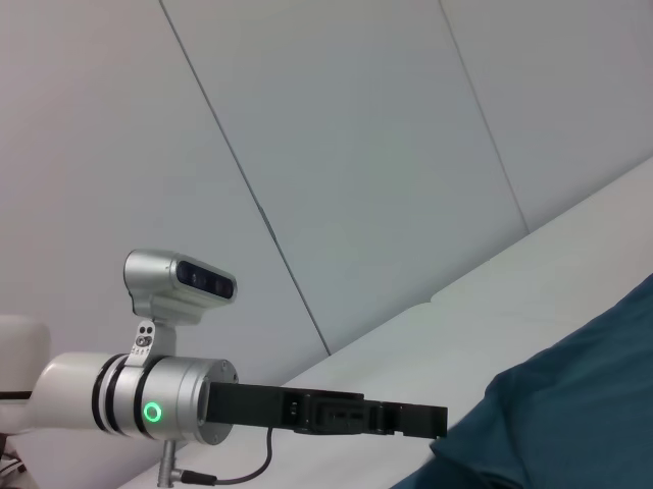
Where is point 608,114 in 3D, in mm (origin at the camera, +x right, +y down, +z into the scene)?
(453, -217, 1021)

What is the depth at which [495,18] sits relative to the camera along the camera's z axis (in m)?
0.929

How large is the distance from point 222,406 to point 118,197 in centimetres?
44.5

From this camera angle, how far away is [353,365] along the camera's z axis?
0.780m

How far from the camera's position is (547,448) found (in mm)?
446

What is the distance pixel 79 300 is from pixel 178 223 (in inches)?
5.81

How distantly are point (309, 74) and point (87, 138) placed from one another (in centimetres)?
29.3

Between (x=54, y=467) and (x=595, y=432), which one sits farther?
(x=54, y=467)

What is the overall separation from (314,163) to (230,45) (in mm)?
185

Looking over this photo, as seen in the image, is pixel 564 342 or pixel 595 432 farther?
pixel 564 342

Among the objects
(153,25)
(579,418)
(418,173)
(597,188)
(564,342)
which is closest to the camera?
(579,418)

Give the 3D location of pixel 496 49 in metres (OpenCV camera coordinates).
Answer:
(0.246, -0.297, 0.934)

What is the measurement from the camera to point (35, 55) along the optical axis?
709 mm

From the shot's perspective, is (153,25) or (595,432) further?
(153,25)

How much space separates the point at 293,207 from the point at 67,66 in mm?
318

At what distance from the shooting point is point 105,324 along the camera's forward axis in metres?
0.760

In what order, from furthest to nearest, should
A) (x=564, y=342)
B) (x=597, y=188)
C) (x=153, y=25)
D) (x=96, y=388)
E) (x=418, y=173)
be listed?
(x=597, y=188) > (x=418, y=173) > (x=153, y=25) > (x=564, y=342) > (x=96, y=388)

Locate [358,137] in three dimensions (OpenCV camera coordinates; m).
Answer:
(0.037, -0.154, 0.862)

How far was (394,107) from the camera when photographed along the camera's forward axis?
879 mm

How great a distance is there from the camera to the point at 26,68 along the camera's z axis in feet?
2.319

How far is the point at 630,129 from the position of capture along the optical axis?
1040 mm

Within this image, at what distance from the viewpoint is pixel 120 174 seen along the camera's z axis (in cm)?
75.2

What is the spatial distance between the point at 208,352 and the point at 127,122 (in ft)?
1.008
